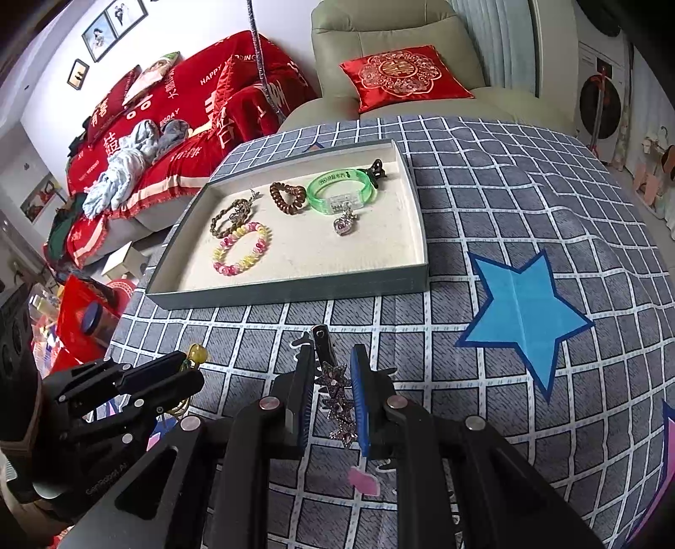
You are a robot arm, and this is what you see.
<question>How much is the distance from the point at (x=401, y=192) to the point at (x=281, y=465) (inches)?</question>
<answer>11.2 inches</answer>
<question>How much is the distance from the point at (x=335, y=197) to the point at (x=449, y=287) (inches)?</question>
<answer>5.9 inches</answer>
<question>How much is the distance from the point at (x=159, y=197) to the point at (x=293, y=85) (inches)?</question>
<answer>35.6 inches</answer>
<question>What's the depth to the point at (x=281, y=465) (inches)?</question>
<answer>5.9 inches</answer>
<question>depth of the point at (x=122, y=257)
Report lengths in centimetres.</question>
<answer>122.0 centimetres</answer>
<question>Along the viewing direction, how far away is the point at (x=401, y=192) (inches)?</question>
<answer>10.7 inches</answer>
